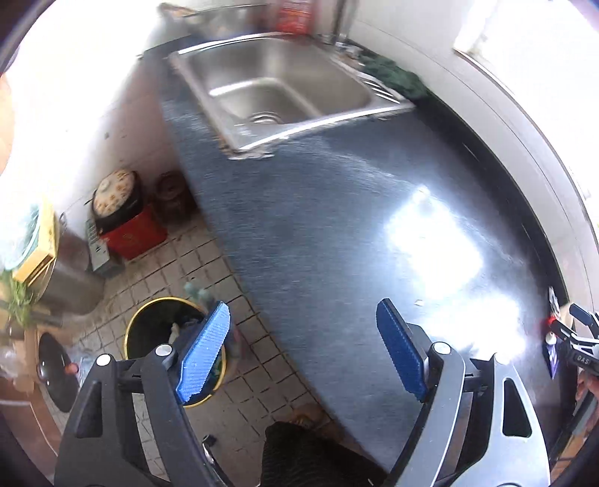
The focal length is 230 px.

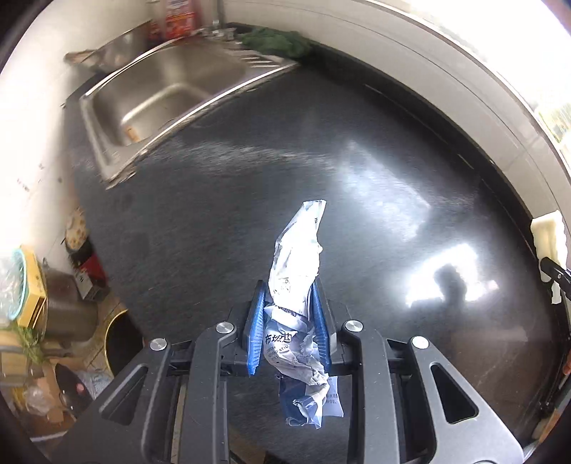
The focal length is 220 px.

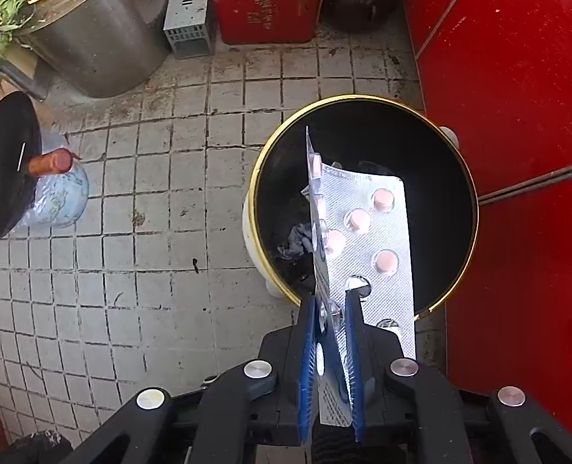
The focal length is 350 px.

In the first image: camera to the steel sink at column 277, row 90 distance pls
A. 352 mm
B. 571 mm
B. 571 mm
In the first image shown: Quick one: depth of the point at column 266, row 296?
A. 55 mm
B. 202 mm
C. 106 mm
B. 202 mm
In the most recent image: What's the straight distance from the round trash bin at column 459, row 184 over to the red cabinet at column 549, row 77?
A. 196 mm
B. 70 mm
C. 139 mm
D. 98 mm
A. 196 mm
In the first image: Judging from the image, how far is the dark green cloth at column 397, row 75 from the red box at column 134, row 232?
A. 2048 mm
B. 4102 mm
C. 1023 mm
C. 1023 mm
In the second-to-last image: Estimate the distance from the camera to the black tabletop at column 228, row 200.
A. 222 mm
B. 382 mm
A. 222 mm
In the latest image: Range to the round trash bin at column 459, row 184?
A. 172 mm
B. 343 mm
B. 343 mm
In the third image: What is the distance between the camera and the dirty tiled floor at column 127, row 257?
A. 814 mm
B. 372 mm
A. 814 mm
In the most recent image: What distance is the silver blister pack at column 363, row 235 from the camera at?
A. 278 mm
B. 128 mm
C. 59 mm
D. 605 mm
B. 128 mm
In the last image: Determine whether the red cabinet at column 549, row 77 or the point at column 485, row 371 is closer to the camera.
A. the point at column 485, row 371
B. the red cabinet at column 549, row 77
B. the red cabinet at column 549, row 77
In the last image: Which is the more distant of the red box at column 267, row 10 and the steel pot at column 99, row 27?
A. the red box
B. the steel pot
A. the red box
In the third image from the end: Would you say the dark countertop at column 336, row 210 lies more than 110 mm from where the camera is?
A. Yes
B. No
A. Yes
